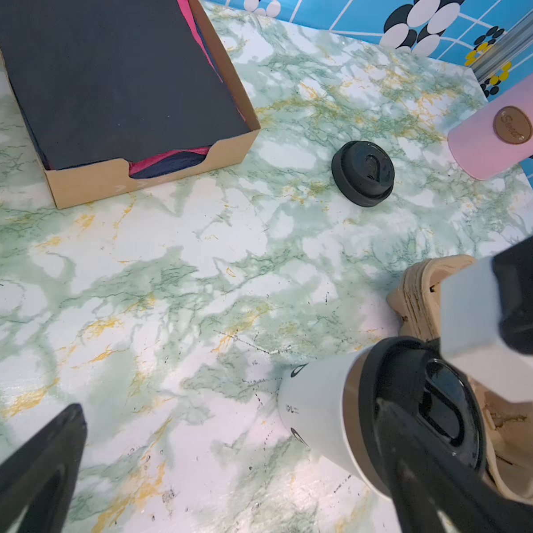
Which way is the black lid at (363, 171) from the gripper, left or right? Right.
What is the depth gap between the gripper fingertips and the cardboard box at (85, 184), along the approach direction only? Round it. 0.19 meters.
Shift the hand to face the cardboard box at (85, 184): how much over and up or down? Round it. 0.12 meters left, 0.02 meters up.
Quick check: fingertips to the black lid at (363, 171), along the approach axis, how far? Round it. 0.33 meters.
